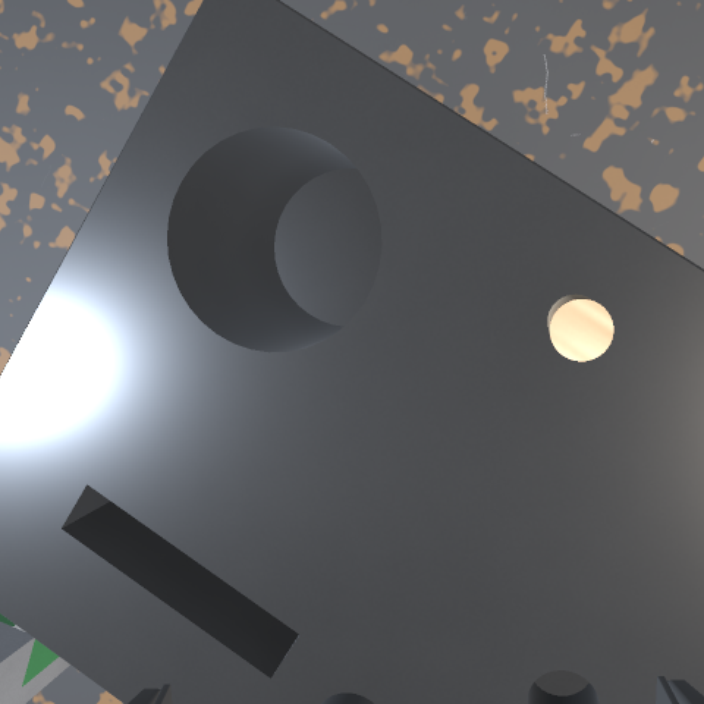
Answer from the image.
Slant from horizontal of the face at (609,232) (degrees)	0
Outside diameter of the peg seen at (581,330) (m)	0.011
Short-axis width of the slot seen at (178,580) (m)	0.013
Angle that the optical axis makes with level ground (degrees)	76
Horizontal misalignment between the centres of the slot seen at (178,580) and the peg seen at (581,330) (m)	0.105
